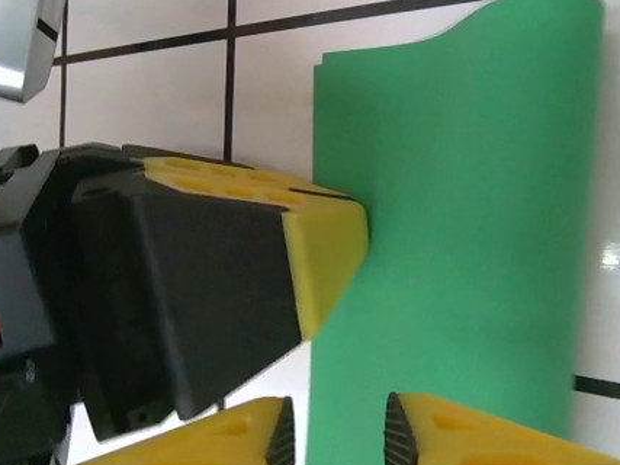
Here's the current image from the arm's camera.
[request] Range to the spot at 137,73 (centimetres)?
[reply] 22.9 cm.
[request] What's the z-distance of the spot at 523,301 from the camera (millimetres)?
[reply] 142 mm.
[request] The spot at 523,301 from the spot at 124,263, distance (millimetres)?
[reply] 96 mm.
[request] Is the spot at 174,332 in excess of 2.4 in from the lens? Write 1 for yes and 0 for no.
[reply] 1
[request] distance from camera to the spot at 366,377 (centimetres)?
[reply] 17.5 cm.
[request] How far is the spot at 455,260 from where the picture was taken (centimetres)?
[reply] 15.6 cm.
